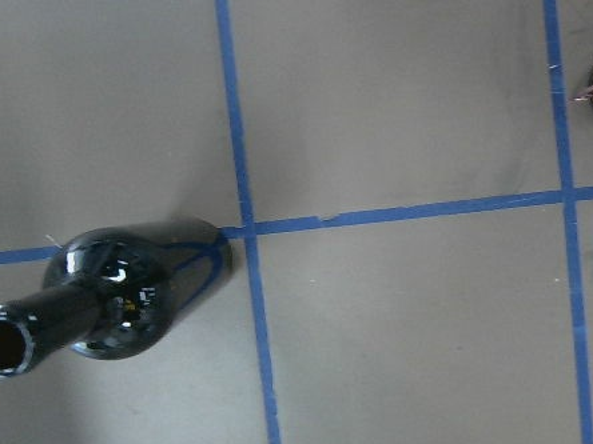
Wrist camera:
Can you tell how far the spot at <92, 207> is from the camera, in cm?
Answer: approx. 50.0 cm
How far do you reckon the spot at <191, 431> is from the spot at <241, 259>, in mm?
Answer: approx. 146 mm
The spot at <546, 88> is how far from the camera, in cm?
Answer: approx. 44.8 cm
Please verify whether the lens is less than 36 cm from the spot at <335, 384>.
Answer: no
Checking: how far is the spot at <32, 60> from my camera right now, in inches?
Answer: approx. 19.6 in
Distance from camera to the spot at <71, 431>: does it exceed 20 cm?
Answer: yes
